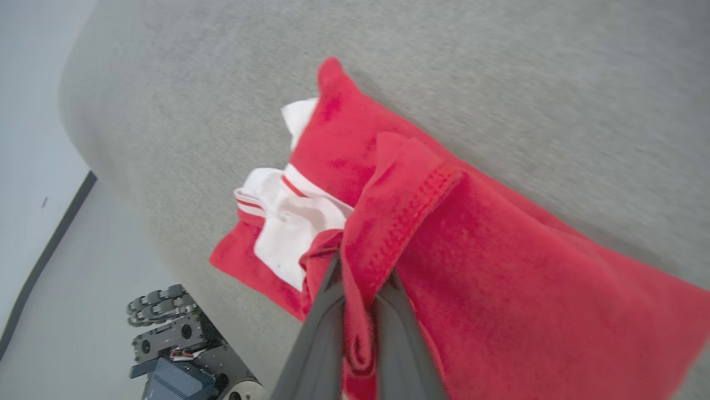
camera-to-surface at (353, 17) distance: 7.8 in.
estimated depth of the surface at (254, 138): 8.5 in.
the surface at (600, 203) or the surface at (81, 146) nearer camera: The surface at (600, 203).
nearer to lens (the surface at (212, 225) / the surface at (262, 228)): The surface at (262, 228).
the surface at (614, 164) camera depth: 5.4 in.
